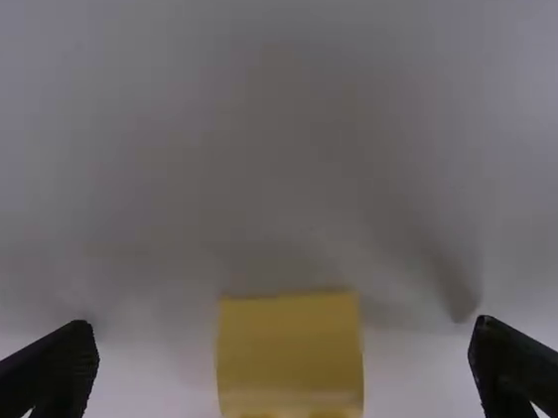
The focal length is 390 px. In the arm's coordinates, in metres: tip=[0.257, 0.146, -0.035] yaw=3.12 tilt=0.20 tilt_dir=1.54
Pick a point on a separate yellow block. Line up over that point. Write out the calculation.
Separate yellow block: at (290, 353)
Going straight down, the gripper lands at: (282, 340)
Error right in the image ≈ 0.002 m
Error up in the image ≈ 0.003 m
Image right, in the arm's axes = (cos(yaw), sin(yaw)) = (cos(3.12), sin(3.12)) = (-1.000, 0.022)
Image up, in the arm's axes = (-sin(yaw), cos(yaw)) = (-0.022, -1.000)
Move = error right × image right + error up × image up = 0.002 × (-1.000, 0.022) + 0.003 × (-0.022, -1.000) = (-0.002, -0.003) m
New position = tip + move = (0.257, 0.146) + (-0.002, -0.003) = (0.255, 0.143) m
Length of the move = √((-0.002)² + (-0.003)²) = 0.004 m
Already lined up (within 0.02 m)? 0.004 < 0.02, so yes
